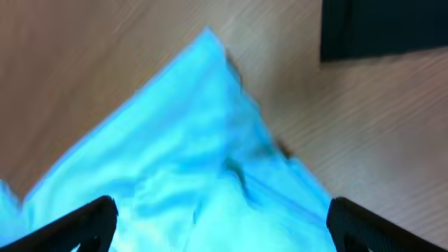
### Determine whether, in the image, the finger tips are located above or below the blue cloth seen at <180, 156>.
below

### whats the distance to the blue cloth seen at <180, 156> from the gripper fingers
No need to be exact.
roughly 9 inches

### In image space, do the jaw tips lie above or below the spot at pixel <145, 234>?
above

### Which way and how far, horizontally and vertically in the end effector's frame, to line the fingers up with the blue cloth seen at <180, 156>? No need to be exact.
left by 2 inches / down by 4 inches

